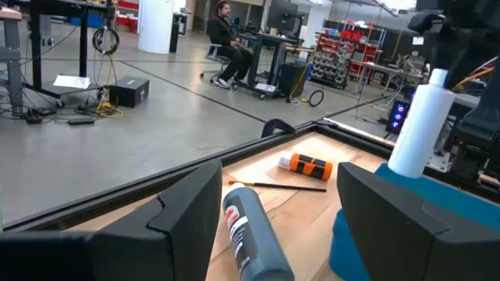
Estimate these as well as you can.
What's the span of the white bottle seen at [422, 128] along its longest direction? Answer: 16.4 centimetres, roughly.
